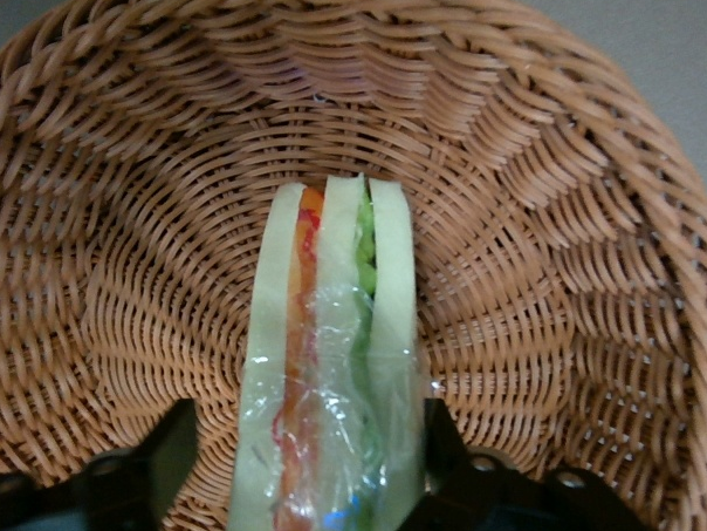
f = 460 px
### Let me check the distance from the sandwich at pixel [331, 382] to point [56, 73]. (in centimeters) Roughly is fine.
Roughly 13cm in a straight line.

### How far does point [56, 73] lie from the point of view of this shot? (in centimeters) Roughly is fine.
Approximately 14cm.

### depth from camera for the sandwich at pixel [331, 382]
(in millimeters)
I'd estimate 141mm.

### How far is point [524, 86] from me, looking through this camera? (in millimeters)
Roughly 132mm from the viewpoint.

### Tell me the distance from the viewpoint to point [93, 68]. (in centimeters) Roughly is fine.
Roughly 14cm from the viewpoint.

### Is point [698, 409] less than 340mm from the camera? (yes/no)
Yes.

